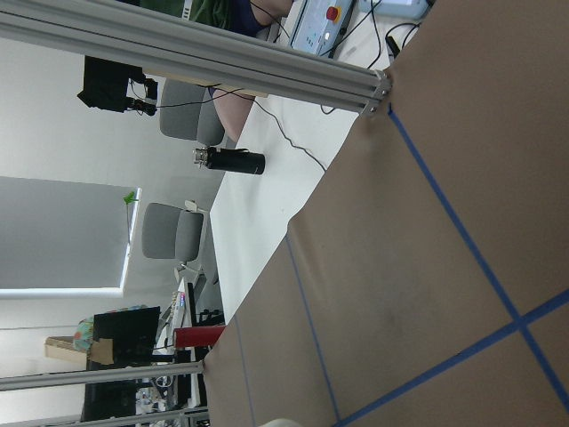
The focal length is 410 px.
(1) What's the depth of the point at (x=259, y=172) in this frame?
A. 2.30 m B. 1.35 m
Solution: B
(2) farther from camera: the point at (x=284, y=151) than the point at (x=385, y=337)?
A. Yes B. No
Solution: A
(3) What's the extra depth of the point at (x=244, y=257) beyond the point at (x=256, y=362)?
A. 0.42 m B. 0.26 m
Solution: A
(4) Identify the one closer to the camera: the point at (x=236, y=171) or the point at (x=243, y=414).
A. the point at (x=236, y=171) B. the point at (x=243, y=414)
Solution: B
(5) need distance the point at (x=243, y=414) to the point at (x=236, y=171)
A. 0.29 m B. 1.13 m C. 0.45 m D. 0.72 m
Solution: D
(6) Measure the point at (x=385, y=337) to the point at (x=259, y=172), straight line.
A. 2.60 m B. 1.48 m C. 4.55 m D. 0.84 m
Solution: D
(7) What is the direct line distance between the point at (x=244, y=257) and the point at (x=284, y=151)?
A. 0.31 m B. 0.65 m C. 0.45 m D. 0.21 m
Solution: C
